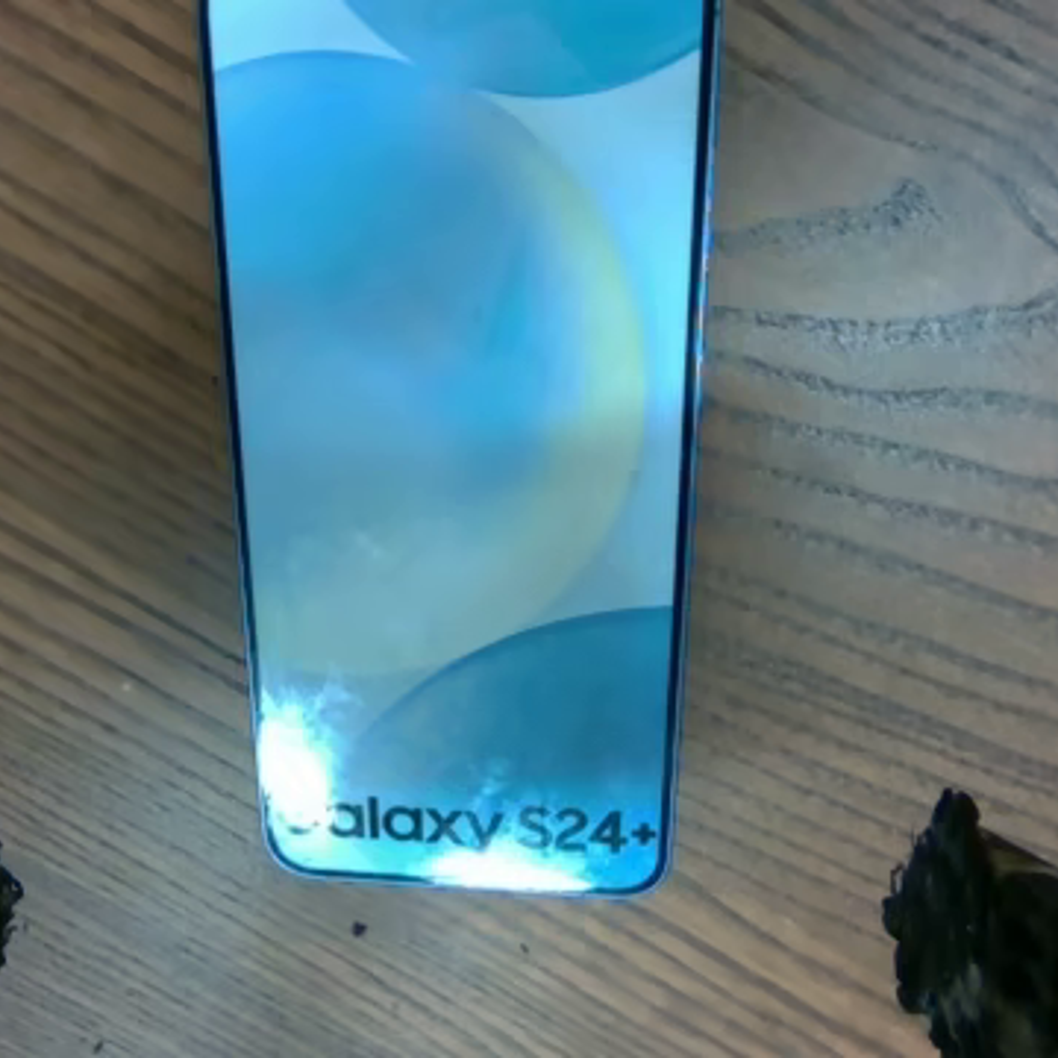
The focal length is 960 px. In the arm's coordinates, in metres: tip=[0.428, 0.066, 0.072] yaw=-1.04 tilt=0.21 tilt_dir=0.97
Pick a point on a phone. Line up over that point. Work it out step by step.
Phone: at (462, 142)
Where the gripper would land: (502, 624)
Gap right in the picture ≈ -0.007 m
Gap up in the picture ≈ 0.076 m
Picture right, in the arm's axes = (cos(yaw), sin(yaw)) = (cos(-1.04), sin(-1.04)) = (0.506, -0.862)
Picture up, in the arm's axes = (-sin(yaw), cos(yaw)) = (0.862, 0.506)
Move = gap right * picture right + gap up * picture up = -0.007 * (0.506, -0.862) + 0.076 * (0.862, 0.506) = (0.062, 0.044) m
New position = tip + move = (0.428, 0.066) + (0.062, 0.044) = (0.490, 0.110) m
Distance to move = sqrt(0.062^2 + 0.044^2) = 0.076 m
Already lined up (within 0.02 m)? 0.076 >= 0.02, so no
